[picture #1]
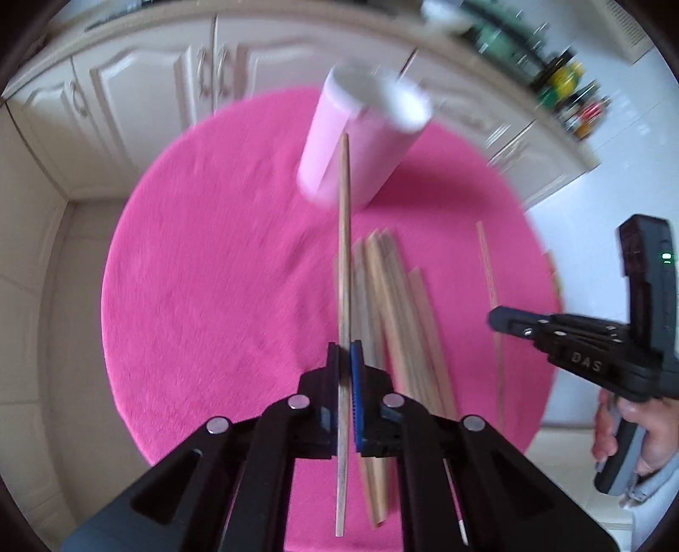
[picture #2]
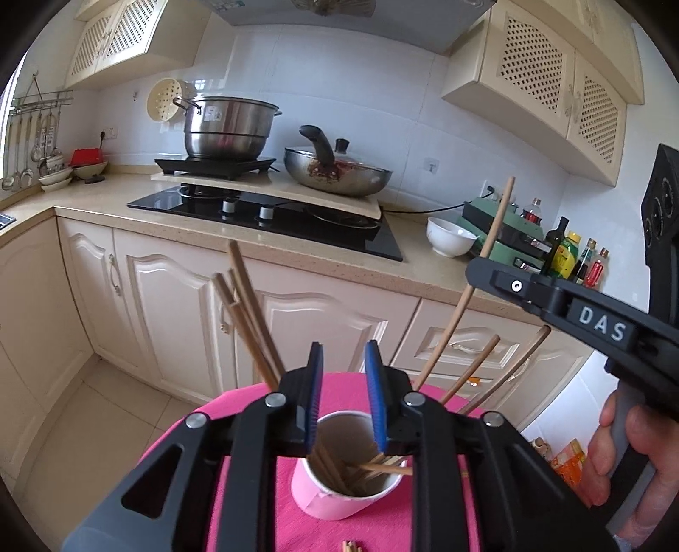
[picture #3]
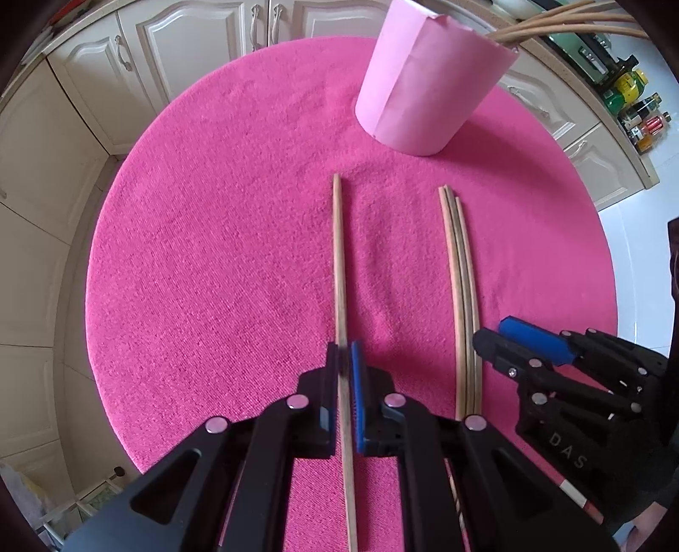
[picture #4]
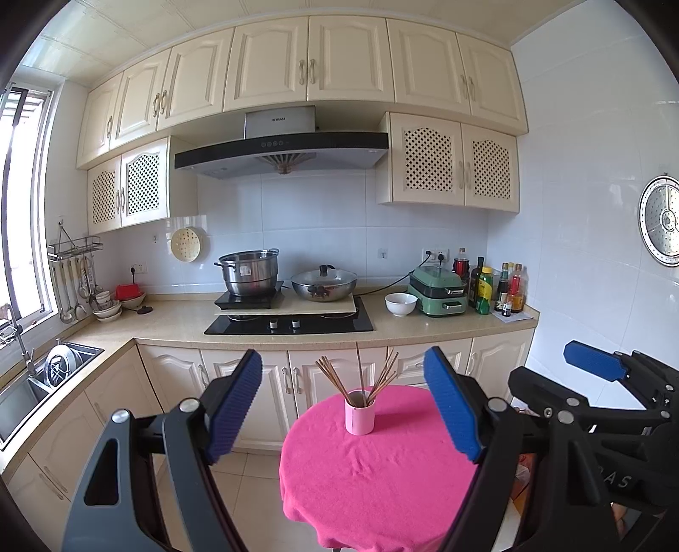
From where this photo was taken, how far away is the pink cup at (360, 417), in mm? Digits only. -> 621
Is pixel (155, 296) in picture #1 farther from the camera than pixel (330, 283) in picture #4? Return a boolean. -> false
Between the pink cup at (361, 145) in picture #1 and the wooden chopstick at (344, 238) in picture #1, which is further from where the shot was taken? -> pink cup
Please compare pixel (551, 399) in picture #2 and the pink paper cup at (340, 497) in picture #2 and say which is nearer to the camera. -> pink paper cup at (340, 497) in picture #2
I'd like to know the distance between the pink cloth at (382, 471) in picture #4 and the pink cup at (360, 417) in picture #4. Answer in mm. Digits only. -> 160
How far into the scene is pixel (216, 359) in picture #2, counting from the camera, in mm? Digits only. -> 689
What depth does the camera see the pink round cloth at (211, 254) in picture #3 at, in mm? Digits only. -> 134
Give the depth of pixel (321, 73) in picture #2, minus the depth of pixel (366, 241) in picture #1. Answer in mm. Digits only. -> 528
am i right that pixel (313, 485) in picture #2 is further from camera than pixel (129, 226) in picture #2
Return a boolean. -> false
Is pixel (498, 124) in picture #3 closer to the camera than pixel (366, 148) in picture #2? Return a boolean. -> true
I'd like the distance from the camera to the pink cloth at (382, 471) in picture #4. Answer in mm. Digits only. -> 509
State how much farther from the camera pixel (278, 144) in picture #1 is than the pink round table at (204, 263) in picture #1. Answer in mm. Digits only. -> 51
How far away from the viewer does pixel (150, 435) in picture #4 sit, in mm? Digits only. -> 64
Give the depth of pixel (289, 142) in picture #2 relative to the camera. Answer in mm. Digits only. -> 912
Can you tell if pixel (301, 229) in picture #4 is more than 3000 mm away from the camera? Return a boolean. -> false
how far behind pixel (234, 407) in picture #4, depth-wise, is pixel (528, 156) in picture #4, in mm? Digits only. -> 919
